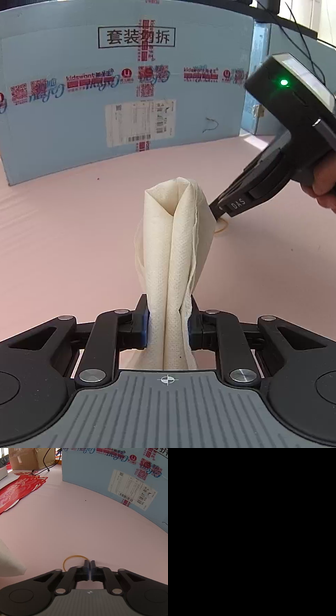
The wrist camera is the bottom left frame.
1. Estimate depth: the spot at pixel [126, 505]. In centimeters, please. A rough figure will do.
about 26 centimeters
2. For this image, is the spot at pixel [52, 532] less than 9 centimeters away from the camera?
no
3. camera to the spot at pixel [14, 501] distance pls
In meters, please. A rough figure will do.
about 0.25 meters
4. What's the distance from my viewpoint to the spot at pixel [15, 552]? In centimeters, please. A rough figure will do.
about 16 centimeters
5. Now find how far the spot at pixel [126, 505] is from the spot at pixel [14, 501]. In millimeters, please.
about 362 millimeters
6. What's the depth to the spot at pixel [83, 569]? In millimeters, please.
about 99 millimeters
